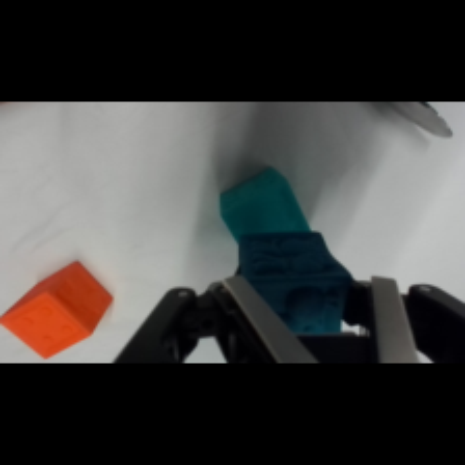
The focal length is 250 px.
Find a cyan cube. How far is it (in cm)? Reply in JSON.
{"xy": [264, 208], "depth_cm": 18.2}
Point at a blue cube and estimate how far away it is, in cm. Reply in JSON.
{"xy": [295, 275], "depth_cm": 12.4}
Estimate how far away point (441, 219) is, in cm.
24.9
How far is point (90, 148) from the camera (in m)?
0.21
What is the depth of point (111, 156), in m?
0.21
